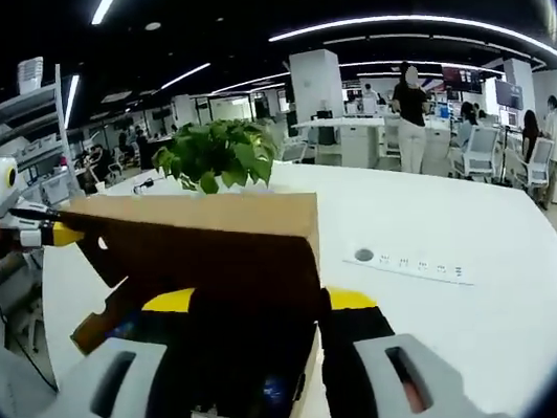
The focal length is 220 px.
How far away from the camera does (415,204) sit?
56.8 centimetres

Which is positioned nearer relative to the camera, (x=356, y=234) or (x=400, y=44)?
(x=356, y=234)

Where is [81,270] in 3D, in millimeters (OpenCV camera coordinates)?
(-550, 192, 420)

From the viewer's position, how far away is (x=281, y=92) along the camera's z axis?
539.8 cm

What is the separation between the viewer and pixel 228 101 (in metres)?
5.340

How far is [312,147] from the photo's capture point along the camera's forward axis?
437.2cm

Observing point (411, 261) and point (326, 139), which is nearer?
point (411, 261)

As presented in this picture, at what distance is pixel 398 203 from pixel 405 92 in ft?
6.756

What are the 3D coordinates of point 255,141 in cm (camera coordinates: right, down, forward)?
(-6.4, -19.4, 61.7)

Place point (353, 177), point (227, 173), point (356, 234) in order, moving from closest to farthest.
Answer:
point (356, 234), point (227, 173), point (353, 177)

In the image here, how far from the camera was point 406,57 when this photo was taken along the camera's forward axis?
394.7cm

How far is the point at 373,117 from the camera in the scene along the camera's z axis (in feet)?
14.408

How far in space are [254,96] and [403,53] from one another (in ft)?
14.136

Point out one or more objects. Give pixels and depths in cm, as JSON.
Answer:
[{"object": "power strip", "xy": [409, 263], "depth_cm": 37.0}]

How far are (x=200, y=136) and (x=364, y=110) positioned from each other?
5063 millimetres

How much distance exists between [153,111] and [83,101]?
85.82 inches

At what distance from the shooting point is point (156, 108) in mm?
5119

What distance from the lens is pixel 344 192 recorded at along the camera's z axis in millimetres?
714
